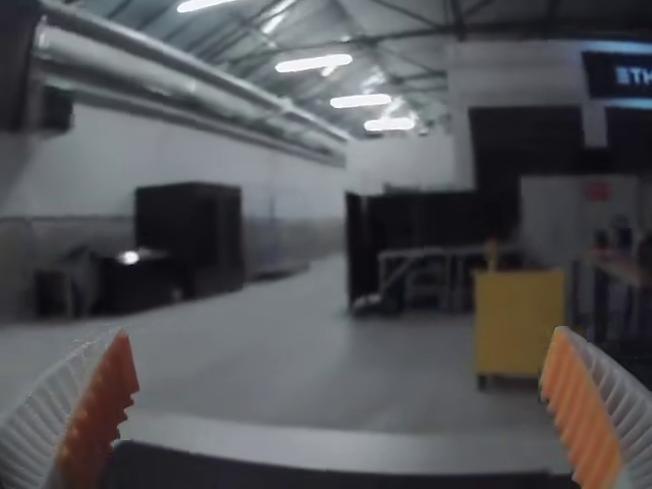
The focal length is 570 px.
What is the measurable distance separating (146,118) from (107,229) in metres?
1.619

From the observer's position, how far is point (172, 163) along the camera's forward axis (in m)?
7.320

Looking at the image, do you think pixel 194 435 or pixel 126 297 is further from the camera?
pixel 126 297

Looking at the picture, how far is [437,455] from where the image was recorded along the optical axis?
1.096 metres

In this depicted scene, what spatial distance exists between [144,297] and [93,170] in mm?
1695

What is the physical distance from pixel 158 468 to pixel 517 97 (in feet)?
23.977

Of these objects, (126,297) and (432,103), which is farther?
(432,103)

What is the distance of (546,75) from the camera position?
6949 mm

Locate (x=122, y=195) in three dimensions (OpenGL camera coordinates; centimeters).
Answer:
(-263.0, 77.0, -654.4)

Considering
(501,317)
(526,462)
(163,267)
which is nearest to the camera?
(526,462)

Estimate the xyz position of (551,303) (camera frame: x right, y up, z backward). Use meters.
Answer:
(1.578, -0.336, -3.791)

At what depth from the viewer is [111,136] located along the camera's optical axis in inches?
249.58

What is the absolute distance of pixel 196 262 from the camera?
700.7cm

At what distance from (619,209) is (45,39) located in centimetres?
681.0

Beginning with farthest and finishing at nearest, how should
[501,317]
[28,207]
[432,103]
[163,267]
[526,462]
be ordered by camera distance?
[432,103], [163,267], [28,207], [501,317], [526,462]

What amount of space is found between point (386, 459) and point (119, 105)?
646.2 cm

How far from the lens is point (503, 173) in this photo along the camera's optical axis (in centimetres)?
685.9

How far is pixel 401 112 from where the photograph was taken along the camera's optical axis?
994.4 centimetres

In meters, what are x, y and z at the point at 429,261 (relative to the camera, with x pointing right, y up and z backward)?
(1.203, -0.057, -7.016)

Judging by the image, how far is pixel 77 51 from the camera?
217.01 inches

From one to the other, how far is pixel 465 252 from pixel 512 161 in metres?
1.365

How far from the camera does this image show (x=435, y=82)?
31.219 ft
